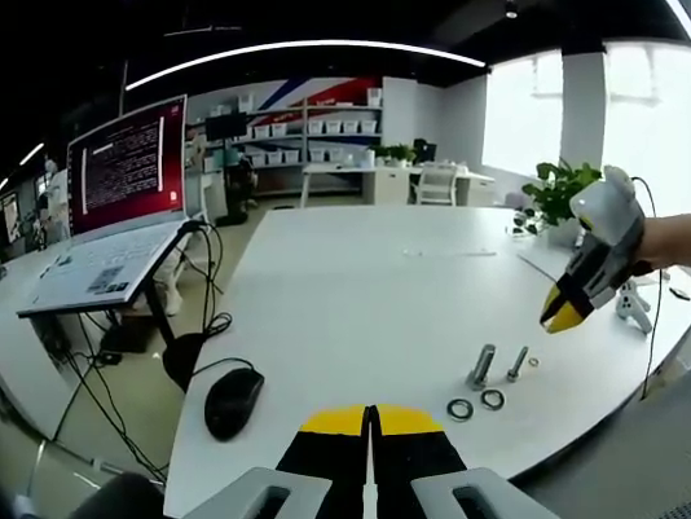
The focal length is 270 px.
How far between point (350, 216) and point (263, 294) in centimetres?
61.5

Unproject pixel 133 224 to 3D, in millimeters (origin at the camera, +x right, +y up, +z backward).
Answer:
(-439, 83, -440)

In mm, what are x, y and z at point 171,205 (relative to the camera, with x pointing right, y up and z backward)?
(-340, 113, -451)

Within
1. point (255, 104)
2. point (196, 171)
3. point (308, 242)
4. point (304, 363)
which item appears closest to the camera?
point (304, 363)

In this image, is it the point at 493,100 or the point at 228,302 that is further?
the point at 493,100

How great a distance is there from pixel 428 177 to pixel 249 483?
3.272 meters

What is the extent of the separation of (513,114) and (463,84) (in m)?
1.716

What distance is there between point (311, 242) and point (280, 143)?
4.736 meters

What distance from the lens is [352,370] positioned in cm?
37.0

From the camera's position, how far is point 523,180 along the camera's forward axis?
2897 mm

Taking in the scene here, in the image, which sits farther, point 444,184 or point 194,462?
point 444,184

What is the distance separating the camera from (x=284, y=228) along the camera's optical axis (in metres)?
0.984

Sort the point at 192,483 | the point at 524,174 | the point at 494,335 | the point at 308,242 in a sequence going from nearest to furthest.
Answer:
the point at 192,483, the point at 494,335, the point at 308,242, the point at 524,174

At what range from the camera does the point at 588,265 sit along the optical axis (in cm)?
22.8

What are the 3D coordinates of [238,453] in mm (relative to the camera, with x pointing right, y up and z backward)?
(-131, -222, -244)

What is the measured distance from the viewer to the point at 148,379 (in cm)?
128.3

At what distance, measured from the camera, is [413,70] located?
4.513 metres

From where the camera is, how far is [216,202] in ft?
12.196

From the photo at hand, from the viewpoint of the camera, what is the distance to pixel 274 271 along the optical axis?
2.195 ft

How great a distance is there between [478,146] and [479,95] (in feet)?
3.165

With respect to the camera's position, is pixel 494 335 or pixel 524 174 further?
pixel 524 174

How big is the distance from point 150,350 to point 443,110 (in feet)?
19.986

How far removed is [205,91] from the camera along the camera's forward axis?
4.392 m
